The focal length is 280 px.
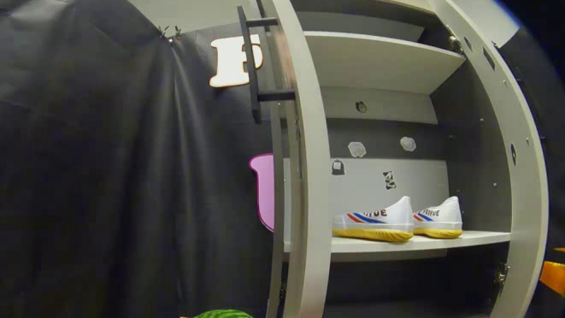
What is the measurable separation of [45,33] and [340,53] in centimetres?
64.4

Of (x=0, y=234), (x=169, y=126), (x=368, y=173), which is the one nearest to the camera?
(x=0, y=234)

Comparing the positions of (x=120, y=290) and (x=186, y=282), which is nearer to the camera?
(x=120, y=290)

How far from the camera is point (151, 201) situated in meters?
0.74

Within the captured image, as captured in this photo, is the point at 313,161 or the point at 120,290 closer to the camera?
the point at 313,161

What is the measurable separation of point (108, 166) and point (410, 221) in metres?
0.64

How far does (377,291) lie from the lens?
0.60 meters

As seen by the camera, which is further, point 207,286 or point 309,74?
point 207,286

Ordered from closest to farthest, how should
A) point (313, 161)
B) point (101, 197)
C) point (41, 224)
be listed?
1. point (313, 161)
2. point (41, 224)
3. point (101, 197)

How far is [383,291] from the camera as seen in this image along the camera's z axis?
23.52 inches

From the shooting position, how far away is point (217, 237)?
895 millimetres

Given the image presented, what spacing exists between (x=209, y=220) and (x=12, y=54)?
2.711ft

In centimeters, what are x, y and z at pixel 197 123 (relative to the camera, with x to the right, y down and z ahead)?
(-30.9, -15.5, 98.2)

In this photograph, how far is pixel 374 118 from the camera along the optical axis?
28.88 inches

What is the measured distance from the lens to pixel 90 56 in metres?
0.54

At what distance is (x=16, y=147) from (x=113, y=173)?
286mm

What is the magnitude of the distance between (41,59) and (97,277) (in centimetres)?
57.0

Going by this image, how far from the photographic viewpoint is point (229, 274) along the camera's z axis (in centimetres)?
86.6

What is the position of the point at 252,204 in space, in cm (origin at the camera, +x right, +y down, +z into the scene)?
(-10.1, 17.7, 92.5)

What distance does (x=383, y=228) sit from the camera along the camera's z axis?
0.39m

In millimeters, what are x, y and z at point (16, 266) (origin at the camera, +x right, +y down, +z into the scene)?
(-410, 185, 246)

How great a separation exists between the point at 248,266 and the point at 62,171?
69.9 centimetres

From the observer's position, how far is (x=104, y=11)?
63.2 centimetres
